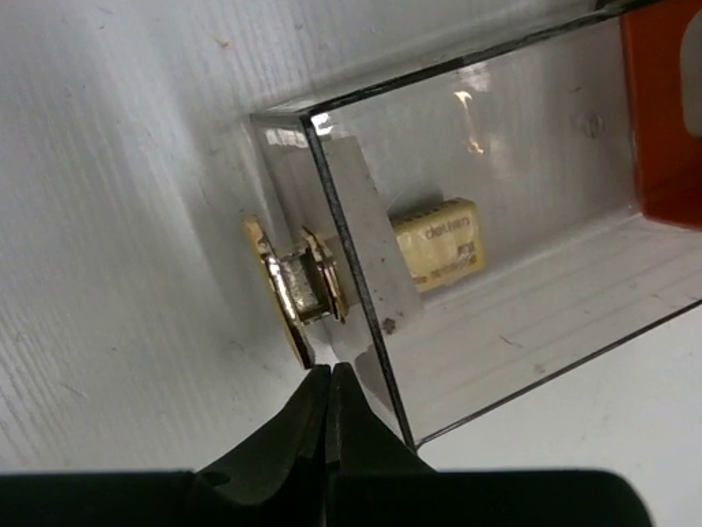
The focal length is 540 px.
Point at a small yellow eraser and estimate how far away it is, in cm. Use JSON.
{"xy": [439, 238], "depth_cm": 16.1}
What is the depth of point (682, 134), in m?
0.197
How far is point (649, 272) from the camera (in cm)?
16.6
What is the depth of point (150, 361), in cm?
16.2
